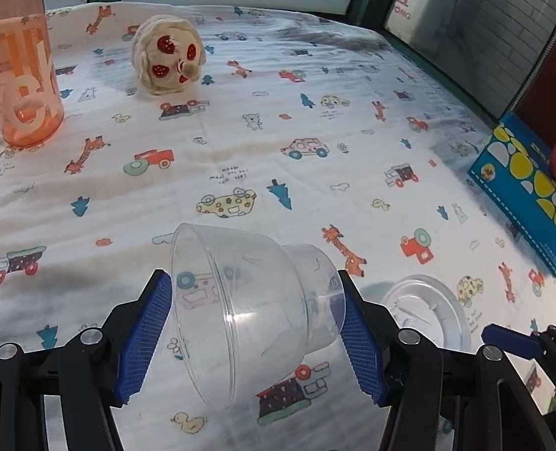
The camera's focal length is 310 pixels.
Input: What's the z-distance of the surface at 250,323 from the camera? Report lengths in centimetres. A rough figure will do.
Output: Around 10 centimetres.
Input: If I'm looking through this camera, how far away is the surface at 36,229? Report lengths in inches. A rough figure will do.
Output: 7 inches or so.
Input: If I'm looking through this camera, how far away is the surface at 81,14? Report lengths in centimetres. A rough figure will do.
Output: Roughly 29 centimetres from the viewpoint.
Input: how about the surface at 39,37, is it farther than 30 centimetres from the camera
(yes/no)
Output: No.
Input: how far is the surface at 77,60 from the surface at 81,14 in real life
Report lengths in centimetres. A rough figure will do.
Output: ~8 centimetres
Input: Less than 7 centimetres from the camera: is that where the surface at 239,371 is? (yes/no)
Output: No.
